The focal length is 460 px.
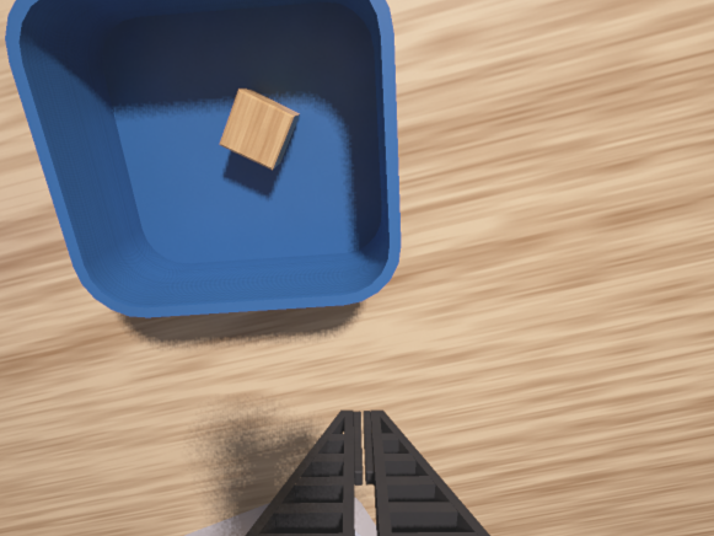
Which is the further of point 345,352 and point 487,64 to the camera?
point 345,352

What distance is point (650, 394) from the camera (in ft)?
1.070

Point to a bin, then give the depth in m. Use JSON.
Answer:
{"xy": [160, 121], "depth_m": 0.256}

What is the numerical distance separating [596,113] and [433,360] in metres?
0.181

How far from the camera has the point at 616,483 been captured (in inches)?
14.00

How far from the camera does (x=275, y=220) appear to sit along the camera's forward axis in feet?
0.906

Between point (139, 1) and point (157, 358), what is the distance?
21.5cm

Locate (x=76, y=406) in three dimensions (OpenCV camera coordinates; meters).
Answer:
(-0.203, 0.100, 0.327)

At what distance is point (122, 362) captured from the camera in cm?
31.4

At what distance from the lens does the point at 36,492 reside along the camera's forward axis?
0.355 meters

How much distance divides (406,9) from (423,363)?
216mm

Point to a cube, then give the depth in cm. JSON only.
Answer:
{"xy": [258, 128], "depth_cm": 22.9}

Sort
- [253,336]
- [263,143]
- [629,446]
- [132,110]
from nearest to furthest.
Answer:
[263,143], [132,110], [253,336], [629,446]

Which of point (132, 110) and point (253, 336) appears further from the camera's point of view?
point (253, 336)

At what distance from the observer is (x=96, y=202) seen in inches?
9.10

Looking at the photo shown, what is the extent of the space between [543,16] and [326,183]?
14.5 centimetres

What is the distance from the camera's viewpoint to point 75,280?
0.292m

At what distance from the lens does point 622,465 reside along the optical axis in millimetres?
349

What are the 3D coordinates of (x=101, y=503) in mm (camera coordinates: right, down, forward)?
(-204, 188, 359)
